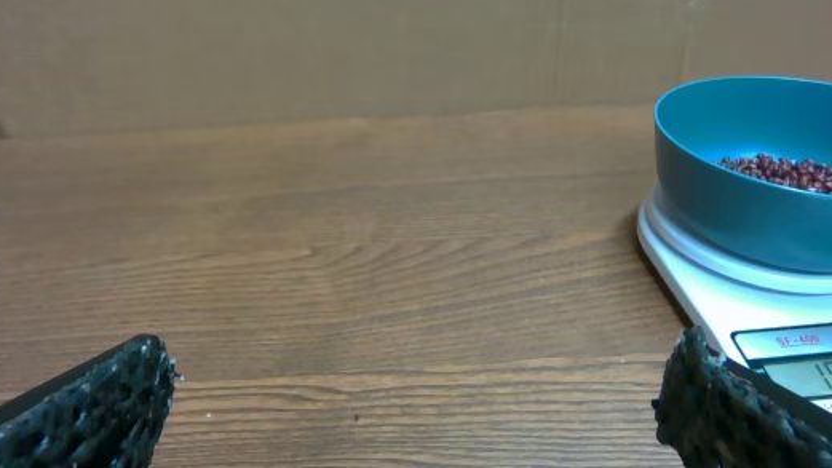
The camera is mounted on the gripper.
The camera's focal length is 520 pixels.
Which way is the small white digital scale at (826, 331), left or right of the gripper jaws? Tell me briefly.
Confirmed: right.

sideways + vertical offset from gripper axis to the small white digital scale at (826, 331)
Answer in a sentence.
Go 220 mm right and 125 mm down.

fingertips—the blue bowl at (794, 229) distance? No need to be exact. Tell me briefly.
About 258 mm straight-line.

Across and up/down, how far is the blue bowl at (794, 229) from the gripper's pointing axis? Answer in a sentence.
Move the gripper 192 mm right and 67 mm down.

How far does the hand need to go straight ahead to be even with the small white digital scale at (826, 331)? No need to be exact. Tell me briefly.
Roughly 147 mm.

